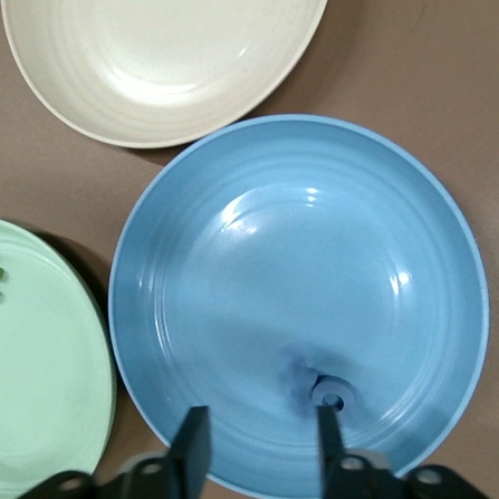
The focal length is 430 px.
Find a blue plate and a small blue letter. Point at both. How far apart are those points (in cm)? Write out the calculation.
Blue plate: at (400, 223), depth ≈ 22.0 cm
Small blue letter: at (330, 393), depth ≈ 22.8 cm
Offset across the image ≈ 9.5 cm
Depth offset = 22.8 - 22.0 = 0.8 cm
Total distance = √(offset across the image² + depth offset²) = √(9.5² + 0.8²) = 9.5 cm
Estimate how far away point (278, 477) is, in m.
0.227
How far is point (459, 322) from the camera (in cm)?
20.8
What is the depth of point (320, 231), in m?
0.231
